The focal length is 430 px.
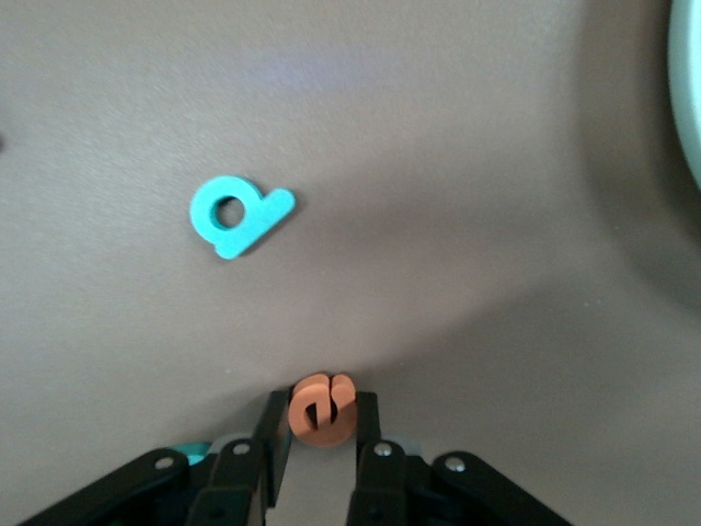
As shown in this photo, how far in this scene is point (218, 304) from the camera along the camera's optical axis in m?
0.154

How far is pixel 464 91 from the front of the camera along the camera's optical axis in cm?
14.5

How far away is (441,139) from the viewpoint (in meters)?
0.147

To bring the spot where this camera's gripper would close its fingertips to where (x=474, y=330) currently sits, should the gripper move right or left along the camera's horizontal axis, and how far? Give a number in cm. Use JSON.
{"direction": "right", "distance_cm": 5.7}

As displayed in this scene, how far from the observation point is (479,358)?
16.2 centimetres

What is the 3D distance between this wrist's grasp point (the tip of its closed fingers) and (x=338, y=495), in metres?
0.034

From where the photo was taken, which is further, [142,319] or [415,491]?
[142,319]

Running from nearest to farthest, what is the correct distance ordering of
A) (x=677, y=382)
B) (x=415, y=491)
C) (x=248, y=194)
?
(x=415, y=491) < (x=248, y=194) < (x=677, y=382)

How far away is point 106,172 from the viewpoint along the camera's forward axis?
0.473ft

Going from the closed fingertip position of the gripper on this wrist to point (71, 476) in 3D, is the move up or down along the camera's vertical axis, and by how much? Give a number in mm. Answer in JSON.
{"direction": "down", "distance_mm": 22}

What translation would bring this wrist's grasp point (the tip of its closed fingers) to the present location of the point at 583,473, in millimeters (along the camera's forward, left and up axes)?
(9, -105, -26)

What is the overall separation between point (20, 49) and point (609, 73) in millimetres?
197

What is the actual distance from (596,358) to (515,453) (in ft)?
0.162

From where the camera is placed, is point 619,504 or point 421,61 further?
point 619,504

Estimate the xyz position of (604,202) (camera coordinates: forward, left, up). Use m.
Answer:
(0.152, -0.091, 0.023)

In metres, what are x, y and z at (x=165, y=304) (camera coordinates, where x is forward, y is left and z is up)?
(0.153, 0.068, -0.014)

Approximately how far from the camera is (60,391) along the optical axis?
156 millimetres

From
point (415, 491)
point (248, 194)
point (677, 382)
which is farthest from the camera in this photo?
point (677, 382)

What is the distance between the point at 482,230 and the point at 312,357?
7.8cm

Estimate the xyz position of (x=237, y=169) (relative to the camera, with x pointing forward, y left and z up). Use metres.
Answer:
(0.146, 0.040, 0.033)

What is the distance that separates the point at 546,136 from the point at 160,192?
0.136 metres

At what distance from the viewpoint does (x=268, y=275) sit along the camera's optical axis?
0.153m

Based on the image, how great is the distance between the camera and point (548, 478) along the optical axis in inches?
6.77

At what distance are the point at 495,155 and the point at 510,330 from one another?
6.5cm

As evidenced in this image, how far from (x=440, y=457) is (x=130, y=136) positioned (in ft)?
0.461

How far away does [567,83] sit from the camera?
0.145 meters
